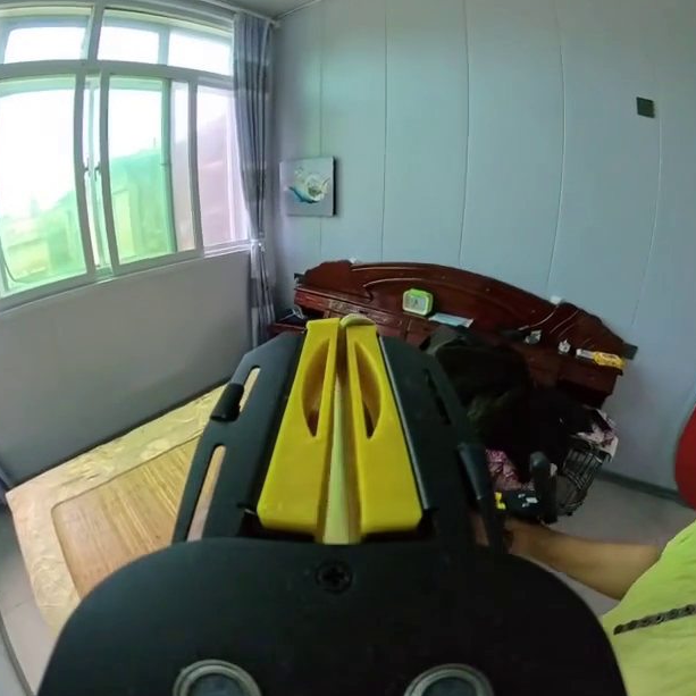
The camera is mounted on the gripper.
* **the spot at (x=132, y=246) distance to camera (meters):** 1.8
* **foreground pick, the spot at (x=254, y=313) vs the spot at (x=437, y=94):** spot at (x=437, y=94)
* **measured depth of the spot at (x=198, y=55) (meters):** 1.6
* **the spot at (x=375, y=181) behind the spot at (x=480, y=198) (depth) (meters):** 0.3
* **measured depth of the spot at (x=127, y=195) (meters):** 1.7
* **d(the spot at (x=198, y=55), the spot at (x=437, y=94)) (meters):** 1.9
